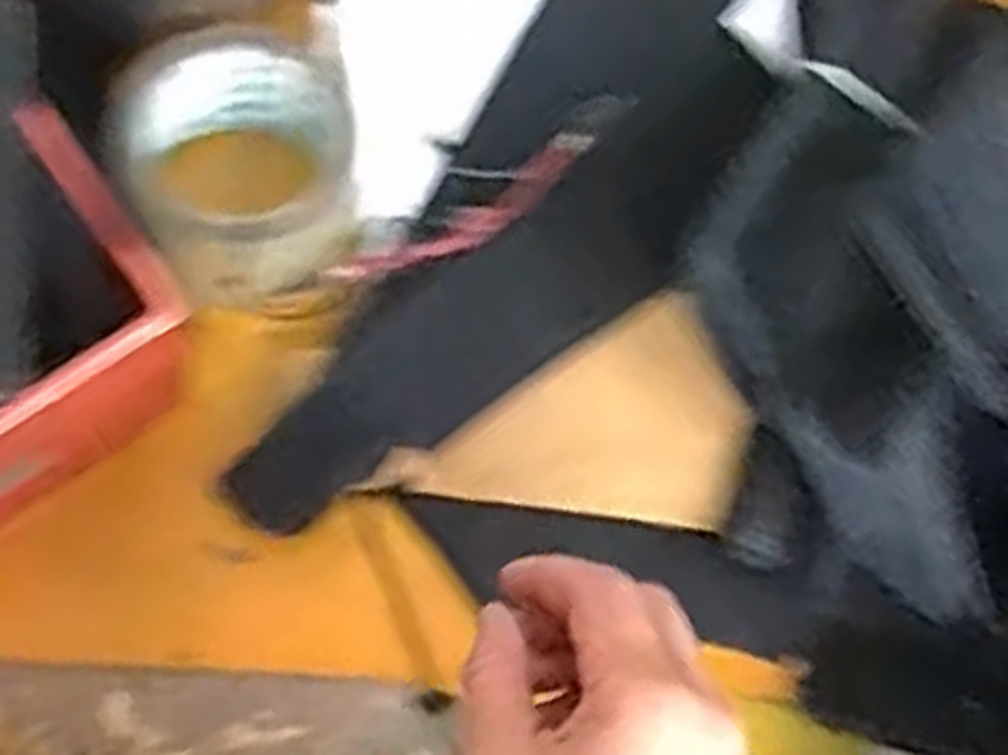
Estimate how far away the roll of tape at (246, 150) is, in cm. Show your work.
Opposite edges: (229, 25), (229, 308)
Real span ~ 11.5 cm
Apparent span = 308 - 25 = 283 px
Focal length ~ 1340 px
Depth = focal length * real span / apparent span = 1340 * 11.5 / 283 = 54.5 cm
